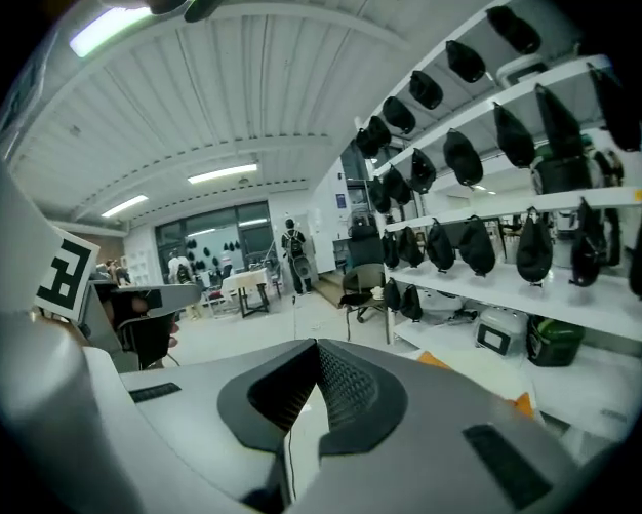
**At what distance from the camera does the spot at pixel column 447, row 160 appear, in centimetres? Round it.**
It's roughly 52 cm from the lens.

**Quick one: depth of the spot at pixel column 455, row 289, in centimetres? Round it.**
Depth: 65 cm.

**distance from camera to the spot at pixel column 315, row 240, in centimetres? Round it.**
Looks like 390 cm.

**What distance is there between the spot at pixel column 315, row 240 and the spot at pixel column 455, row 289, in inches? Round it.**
roughly 134 in

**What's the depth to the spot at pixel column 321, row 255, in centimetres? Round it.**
The depth is 392 cm.

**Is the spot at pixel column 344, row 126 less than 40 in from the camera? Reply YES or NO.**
NO

